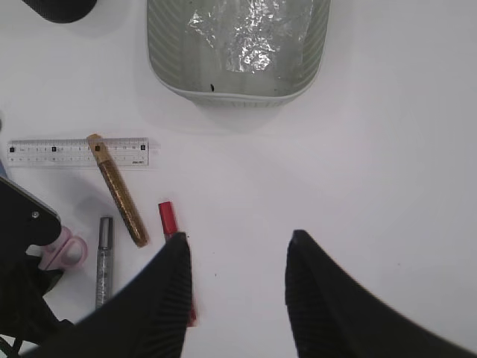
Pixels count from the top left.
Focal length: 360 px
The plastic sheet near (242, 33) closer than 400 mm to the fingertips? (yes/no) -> yes
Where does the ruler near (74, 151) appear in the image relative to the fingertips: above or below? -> above
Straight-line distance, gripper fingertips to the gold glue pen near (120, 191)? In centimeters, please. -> 29.1 cm
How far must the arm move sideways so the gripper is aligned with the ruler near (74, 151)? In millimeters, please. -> left 171 mm
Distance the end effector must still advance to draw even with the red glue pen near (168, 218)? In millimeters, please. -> 227 mm
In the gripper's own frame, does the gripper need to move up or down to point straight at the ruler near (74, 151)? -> down
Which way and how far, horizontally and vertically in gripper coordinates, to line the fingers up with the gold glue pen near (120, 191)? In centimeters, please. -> left 11.8 cm, down 11.1 cm
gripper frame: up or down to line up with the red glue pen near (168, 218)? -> down
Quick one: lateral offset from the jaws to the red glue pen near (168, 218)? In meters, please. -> left 0.068 m
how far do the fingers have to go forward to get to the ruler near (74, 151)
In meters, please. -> 0.275 m
